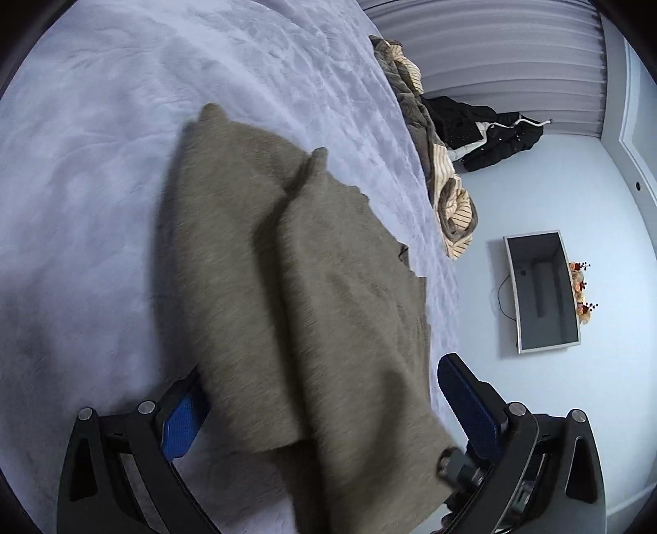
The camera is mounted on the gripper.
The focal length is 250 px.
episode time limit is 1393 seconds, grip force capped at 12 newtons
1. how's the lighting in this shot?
it's fairly soft and bright enough to see things clearly, with some shadows around the fabric.
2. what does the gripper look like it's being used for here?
it seems to be handling or folding a piece of clothing on a bed.
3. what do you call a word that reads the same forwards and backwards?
it's called a palindrome, like 'level'.
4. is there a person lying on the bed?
no, nobody's there
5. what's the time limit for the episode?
1393 seconds
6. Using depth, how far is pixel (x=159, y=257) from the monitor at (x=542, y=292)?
167.5 cm
